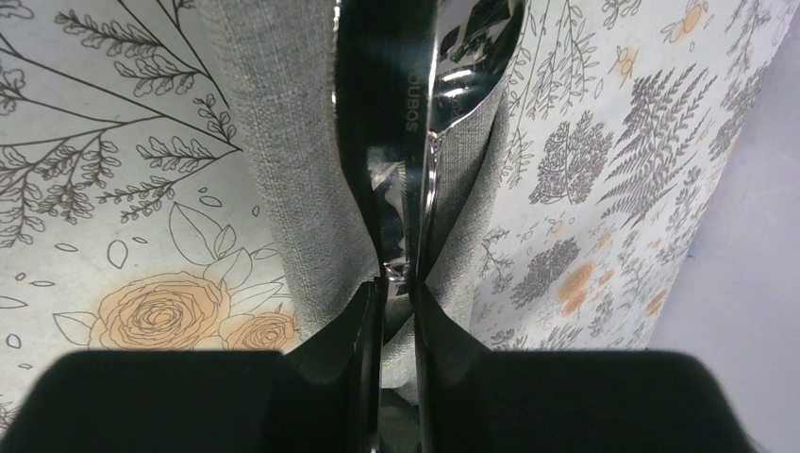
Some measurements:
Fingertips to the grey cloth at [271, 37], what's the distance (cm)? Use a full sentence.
Right now, the grey cloth at [271, 37] is 9.2 cm from the gripper tips.
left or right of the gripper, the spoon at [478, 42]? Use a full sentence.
The lateral correction needed for the spoon at [478, 42] is to the right.
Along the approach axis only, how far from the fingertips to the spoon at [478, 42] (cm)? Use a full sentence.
The gripper's remaining advance to be level with the spoon at [478, 42] is 2.5 cm.
